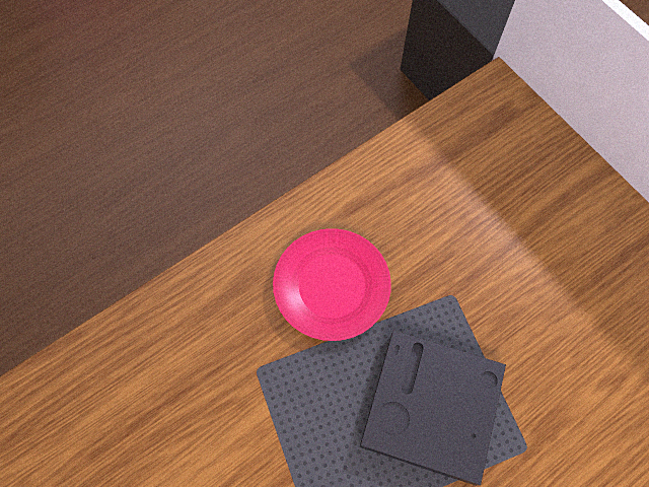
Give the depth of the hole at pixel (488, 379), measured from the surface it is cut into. 0.4 cm
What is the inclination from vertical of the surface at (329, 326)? 69 degrees
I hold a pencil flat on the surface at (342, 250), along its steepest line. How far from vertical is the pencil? 68 degrees
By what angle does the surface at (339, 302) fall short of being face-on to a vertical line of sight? 0 degrees
